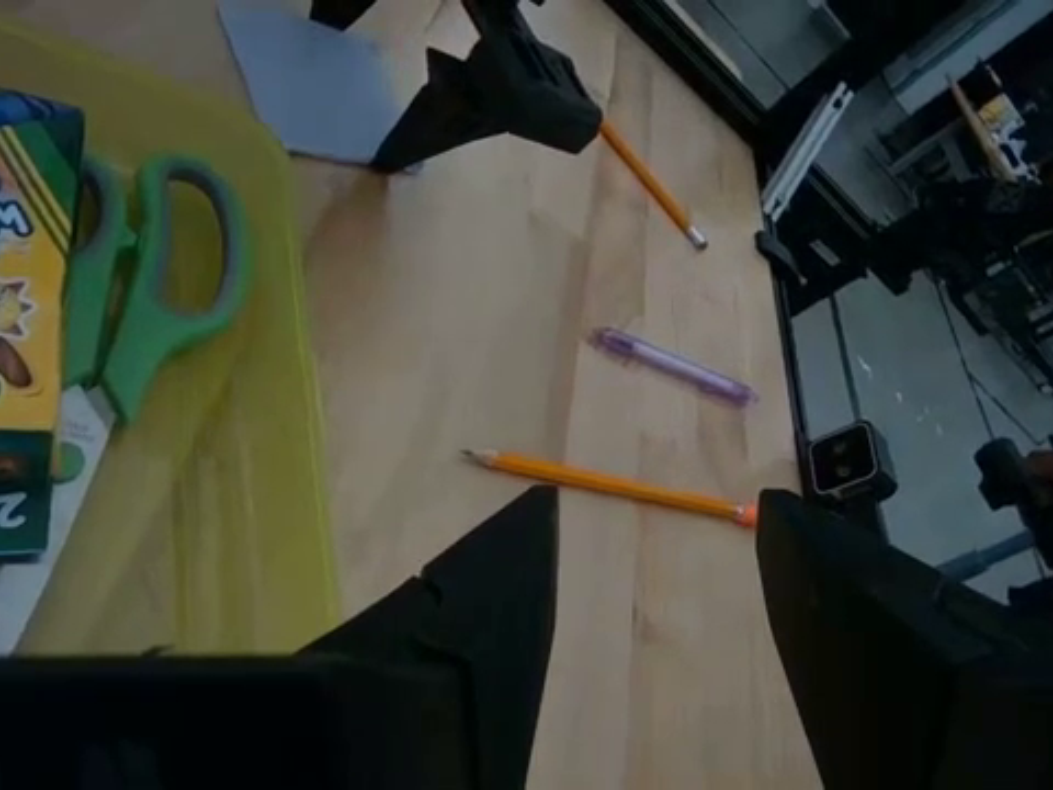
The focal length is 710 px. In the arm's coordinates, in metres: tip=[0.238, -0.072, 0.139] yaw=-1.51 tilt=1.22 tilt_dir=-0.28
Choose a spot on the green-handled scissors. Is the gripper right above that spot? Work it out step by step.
Green-handled scissors: at (145, 262)
Going straight down, the gripper lands at: (254, 754)
Gap right in the picture ≈ -0.088 m
Gap up in the picture ≈ 0.125 m
Picture right, in the arm's axes = (cos(yaw), sin(yaw)) = (cos(-1.51), sin(-1.51)) = (0.061, -0.998)
Picture up, in the arm's axes = (-sin(yaw), cos(yaw)) = (0.998, 0.061)
Move = gap right * picture right + gap up * picture up = -0.088 * (0.061, -0.998) + 0.125 * (0.998, 0.061) = (0.119, 0.095) m
New position = tip + move = (0.238, -0.072) + (0.119, 0.095) = (0.357, 0.023) m
Distance to move = sqrt(0.119^2 + 0.095^2) = 0.152 m
Lined up (within 0.02 m)? 0.152 >= 0.02, so no
